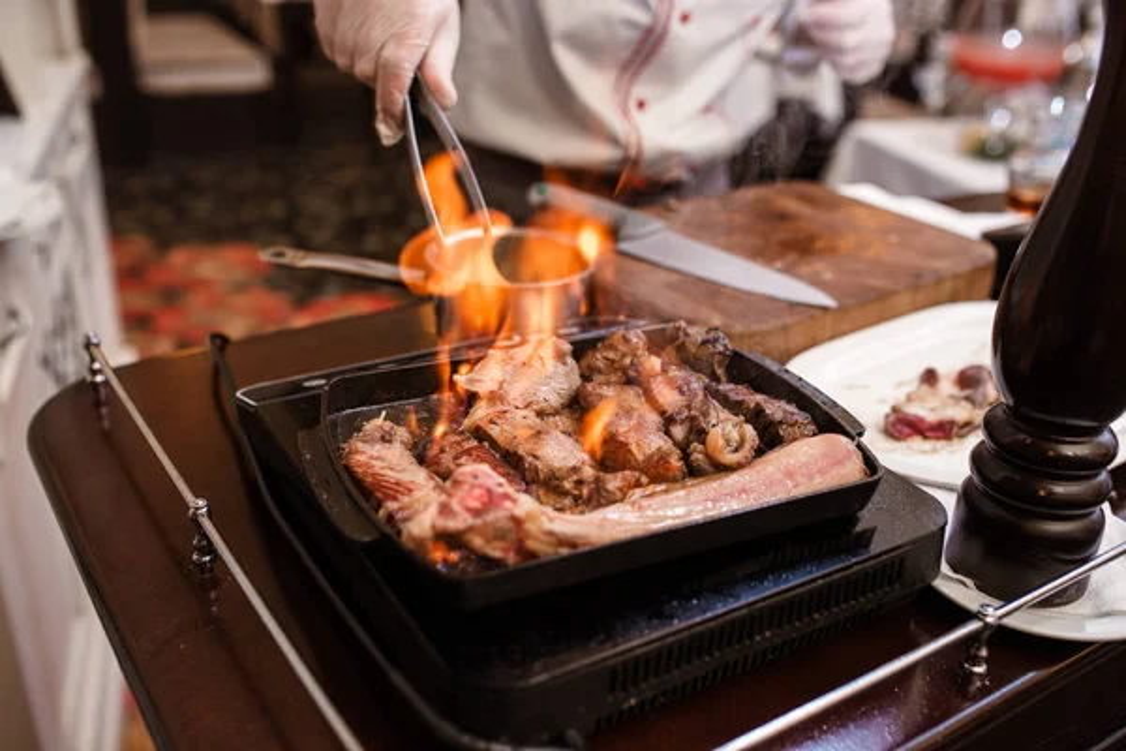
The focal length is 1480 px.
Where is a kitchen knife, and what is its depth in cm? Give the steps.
Position in the image: (678, 246)
Opposite edges: (532, 186), (836, 306)
Span in the image = √((836 − 532)² + (306 − 186)²) = 327 px
Physical span ≈ 24.8 cm
Distance = focal length × physical span / span in the image = 1480 × 24.8 / 327 = 112.2 cm
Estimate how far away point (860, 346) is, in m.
1.062
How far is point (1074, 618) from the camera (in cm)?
82.5
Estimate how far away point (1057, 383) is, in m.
0.794
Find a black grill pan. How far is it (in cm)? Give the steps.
Position in the image: (578, 564)
Opposite edges: (325, 496), (882, 474)
Span in the image = √((882 − 325)² + (496 − 474)²) = 557 px
Physical span ≈ 29.0 cm
Distance = focal length × physical span / span in the image = 1480 × 29.0 / 557 = 77.1 cm
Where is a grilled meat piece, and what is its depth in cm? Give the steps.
Position in the image: (650, 513)
Opposite edges: (432, 532), (864, 468)
Span in the image = √((864 − 432)² + (532 − 468)²) = 437 px
Physical span ≈ 22.5 cm
Distance = focal length × physical span / span in the image = 1480 × 22.5 / 437 = 76.2 cm
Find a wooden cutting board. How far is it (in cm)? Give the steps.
Position in the image: (802, 250)
Opposite edges: (599, 276), (993, 258)
Span in the image = √((993 − 599)² + (276 − 258)²) = 394 px
Physical span ≈ 30.5 cm
Distance = focal length × physical span / span in the image = 1480 × 30.5 / 394 = 114.6 cm
